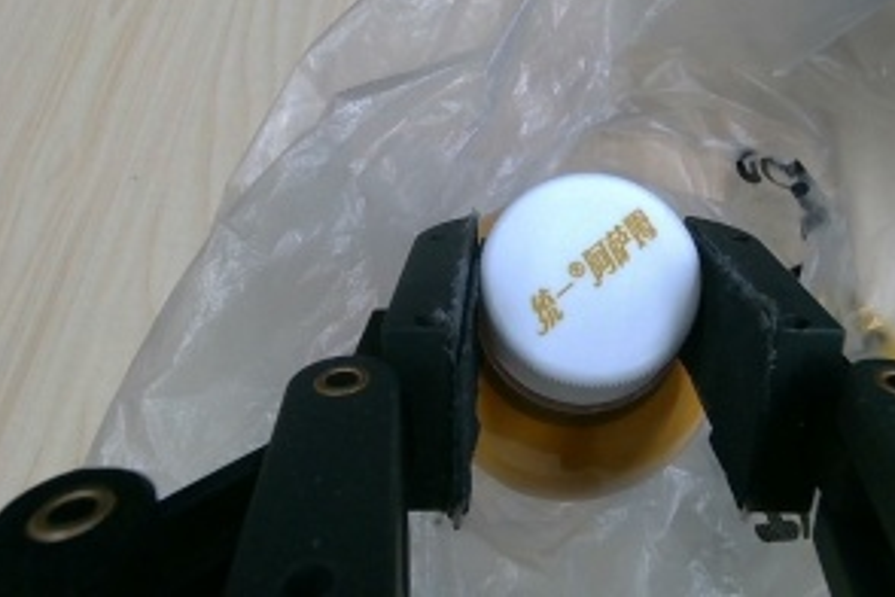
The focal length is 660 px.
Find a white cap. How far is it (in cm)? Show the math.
Pixel: (589, 269)
Opposite edges: (482, 290), (698, 290)
Apparent size = 698 − 482 = 216 px
Physical size ≈ 3.0 cm
Depth = focal length × physical size / apparent size = 660 × 3.0 / 216 = 9.2 cm
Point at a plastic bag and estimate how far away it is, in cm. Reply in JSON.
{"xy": [607, 28], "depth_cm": 20.3}
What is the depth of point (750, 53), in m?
0.235
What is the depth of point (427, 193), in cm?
18.0
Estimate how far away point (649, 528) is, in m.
0.167
